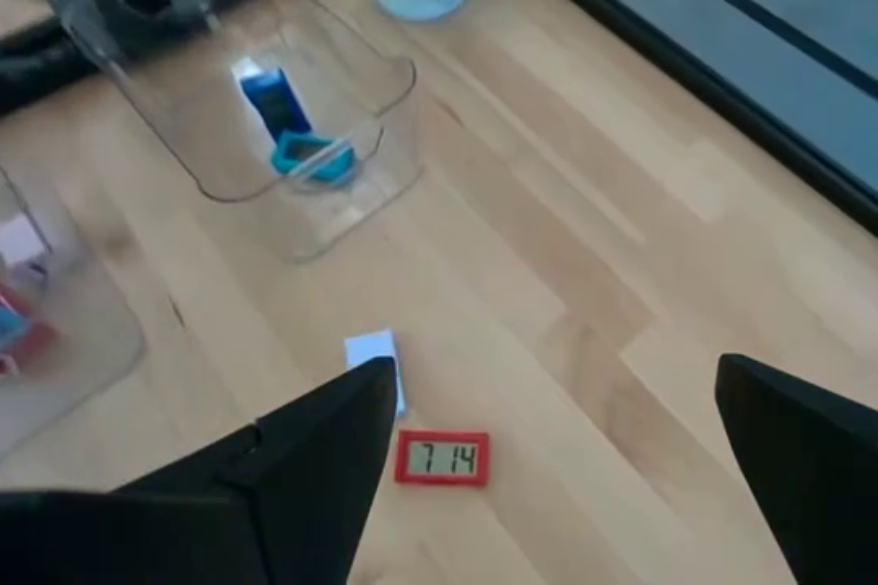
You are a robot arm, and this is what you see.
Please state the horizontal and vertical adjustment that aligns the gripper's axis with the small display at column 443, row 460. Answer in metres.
0.059 metres left, 0.179 metres down
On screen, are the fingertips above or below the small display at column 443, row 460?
above
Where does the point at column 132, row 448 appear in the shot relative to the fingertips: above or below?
below
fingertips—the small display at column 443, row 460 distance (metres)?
roughly 0.274 metres
